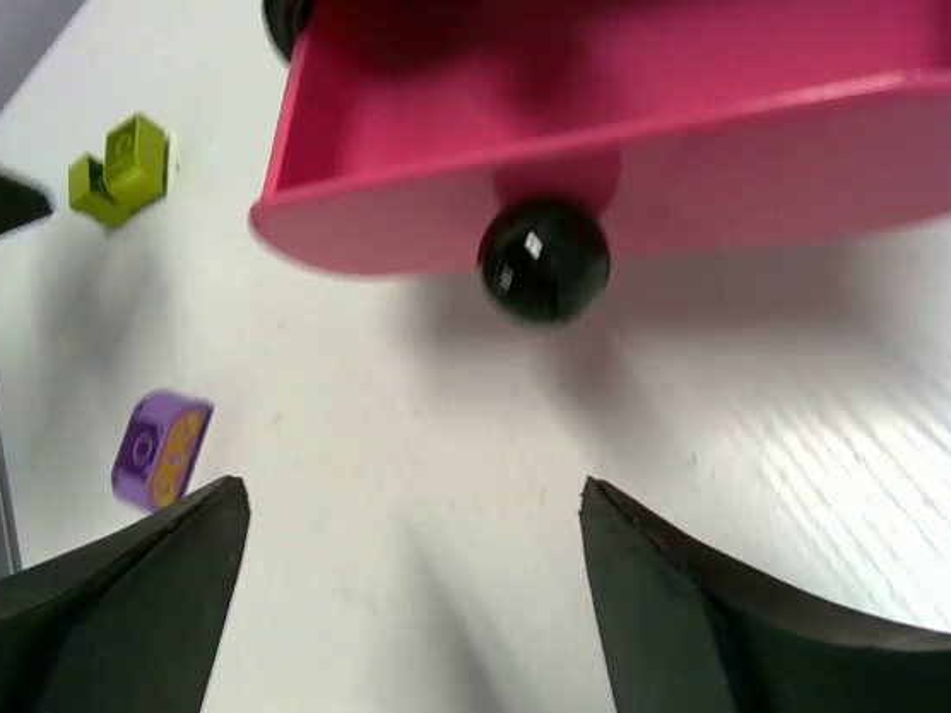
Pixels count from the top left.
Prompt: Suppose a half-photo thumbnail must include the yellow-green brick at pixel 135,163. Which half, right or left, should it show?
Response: left

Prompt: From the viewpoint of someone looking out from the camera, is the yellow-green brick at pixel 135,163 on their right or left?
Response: left

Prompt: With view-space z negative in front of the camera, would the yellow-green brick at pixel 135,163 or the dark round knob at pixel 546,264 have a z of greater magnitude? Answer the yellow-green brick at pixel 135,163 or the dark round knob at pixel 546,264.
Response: the yellow-green brick

